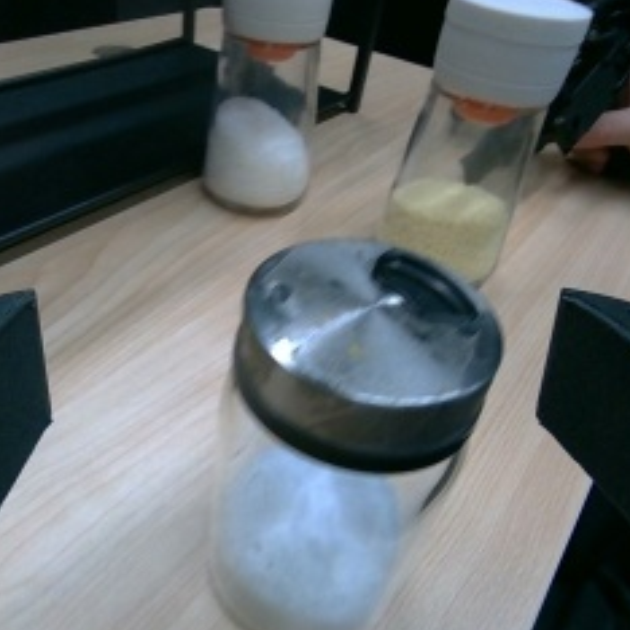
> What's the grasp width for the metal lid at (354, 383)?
roughly 2.4 inches
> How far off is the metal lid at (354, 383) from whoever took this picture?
About 5.0 inches.
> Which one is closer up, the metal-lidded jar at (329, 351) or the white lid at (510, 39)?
The metal-lidded jar.
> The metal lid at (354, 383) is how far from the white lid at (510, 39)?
About 9.3 inches, straight-line.
